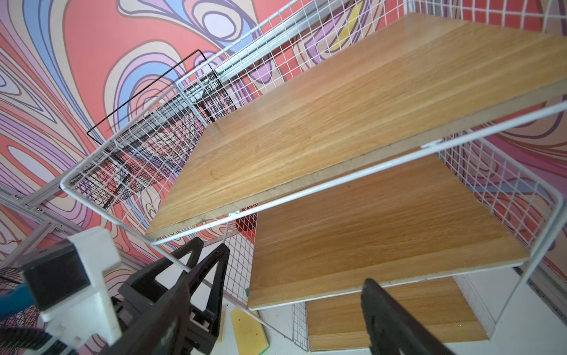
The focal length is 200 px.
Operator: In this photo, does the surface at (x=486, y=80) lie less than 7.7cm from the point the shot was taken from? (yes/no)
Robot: No.
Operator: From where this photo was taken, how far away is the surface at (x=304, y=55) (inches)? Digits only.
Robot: 17.5
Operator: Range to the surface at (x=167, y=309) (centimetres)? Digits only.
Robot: 7.6
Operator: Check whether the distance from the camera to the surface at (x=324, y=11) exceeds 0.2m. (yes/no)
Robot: Yes.
